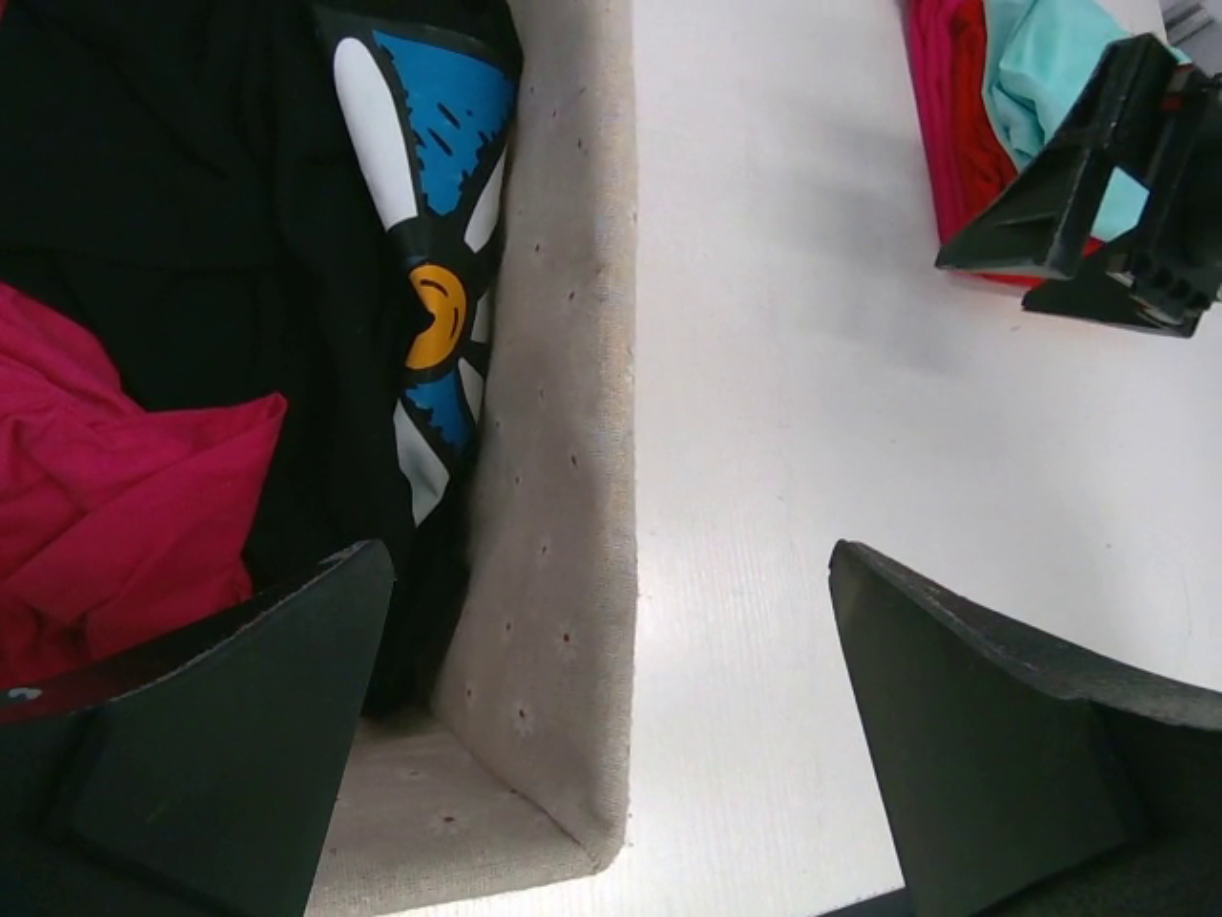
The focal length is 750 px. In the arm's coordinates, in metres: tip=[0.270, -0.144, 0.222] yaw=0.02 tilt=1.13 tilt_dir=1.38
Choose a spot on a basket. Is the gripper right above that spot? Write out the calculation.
Basket: pixel (564, 383)
Going straight down, the gripper lands at: (447, 589)
Offset right in the image ≈ 0.009 m
Offset up in the image ≈ 0.053 m
Image right, in the arm's axes = (cos(yaw), sin(yaw)) = (cos(0.02), sin(0.02)) = (1.000, 0.020)
Image up, in the arm's axes = (-sin(yaw), cos(yaw)) = (-0.020, 1.000)
Move = offset right × image right + offset up × image up = 0.009 × (1.000, 0.020) + 0.053 × (-0.020, 1.000) = (0.008, 0.053) m
Target = tip + move = (0.270, -0.144) + (0.008, 0.053) = (0.278, -0.091) m
Length of the move = √(0.008² + 0.053²) = 0.054 m
Lined up (within 0.02 m)? 0.054 ≥ 0.02, so no
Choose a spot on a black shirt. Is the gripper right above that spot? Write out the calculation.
Black shirt: pixel (172, 191)
Going straight down, the gripper lands at: (447, 589)
Offset right in the image ≈ -0.104 m
Offset up in the image ≈ 0.131 m
Image right, in the arm's axes = (cos(yaw), sin(yaw)) = (cos(0.02), sin(0.02)) = (1.000, 0.020)
Image up, in the arm's axes = (-sin(yaw), cos(yaw)) = (-0.020, 1.000)
Move = offset right × image right + offset up × image up = -0.104 × (1.000, 0.020) + 0.131 × (-0.020, 1.000) = (-0.107, 0.129) m
Target = tip + move = (0.270, -0.144) + (-0.107, 0.129) = (0.163, -0.015) m
Length of the move = √((-0.107)² + 0.129²) = 0.168 m
Lined up (within 0.02 m)? 0.168 ≥ 0.02, so no
